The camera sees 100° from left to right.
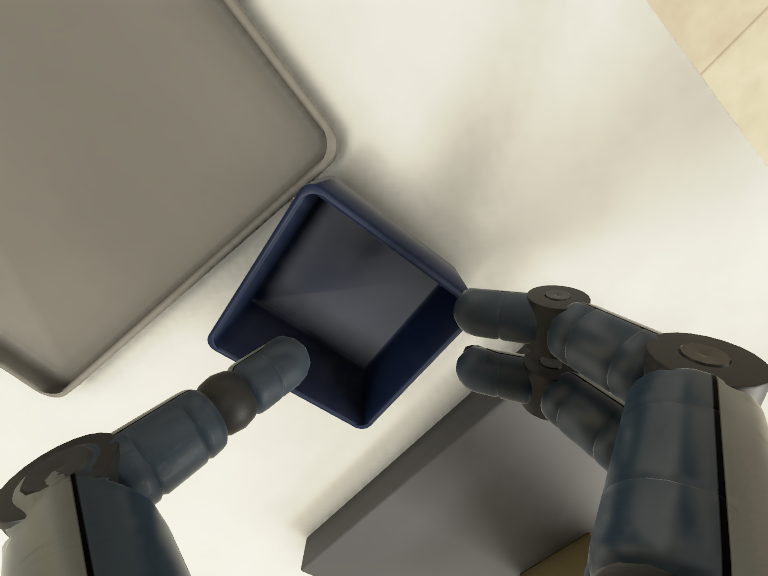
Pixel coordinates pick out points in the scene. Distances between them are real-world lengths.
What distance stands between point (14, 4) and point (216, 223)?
113 mm

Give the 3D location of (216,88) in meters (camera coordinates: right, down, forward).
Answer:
(-0.076, -0.091, 0.147)

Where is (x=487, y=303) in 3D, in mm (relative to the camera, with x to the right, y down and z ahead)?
(31, 5, 97)

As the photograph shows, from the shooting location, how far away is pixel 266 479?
0.251 meters

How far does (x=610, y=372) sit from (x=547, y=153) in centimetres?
12.9

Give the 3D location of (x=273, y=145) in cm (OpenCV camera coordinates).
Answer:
(-5.4, -6.9, 15.7)

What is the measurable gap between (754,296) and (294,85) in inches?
11.08

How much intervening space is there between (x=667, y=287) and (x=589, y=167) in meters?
0.092

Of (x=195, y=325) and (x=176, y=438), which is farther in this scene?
(x=195, y=325)

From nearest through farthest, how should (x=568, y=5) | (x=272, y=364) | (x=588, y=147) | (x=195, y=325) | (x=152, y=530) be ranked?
1. (x=152, y=530)
2. (x=272, y=364)
3. (x=568, y=5)
4. (x=588, y=147)
5. (x=195, y=325)

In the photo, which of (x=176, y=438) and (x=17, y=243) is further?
(x=17, y=243)

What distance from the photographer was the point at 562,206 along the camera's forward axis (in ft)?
0.564

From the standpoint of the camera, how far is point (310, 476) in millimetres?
250

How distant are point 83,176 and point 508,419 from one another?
0.873 ft

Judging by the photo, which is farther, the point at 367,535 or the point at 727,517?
the point at 367,535

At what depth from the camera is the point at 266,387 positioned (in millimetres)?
95

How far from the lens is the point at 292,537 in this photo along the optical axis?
0.917ft

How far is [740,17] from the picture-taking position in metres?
0.836

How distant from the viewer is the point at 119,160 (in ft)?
0.520

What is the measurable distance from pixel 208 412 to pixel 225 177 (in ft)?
0.404

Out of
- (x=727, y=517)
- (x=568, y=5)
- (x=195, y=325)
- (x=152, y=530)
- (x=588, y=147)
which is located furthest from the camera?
(x=195, y=325)

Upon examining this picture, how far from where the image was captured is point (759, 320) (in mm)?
200

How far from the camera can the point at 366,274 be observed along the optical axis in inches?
7.20
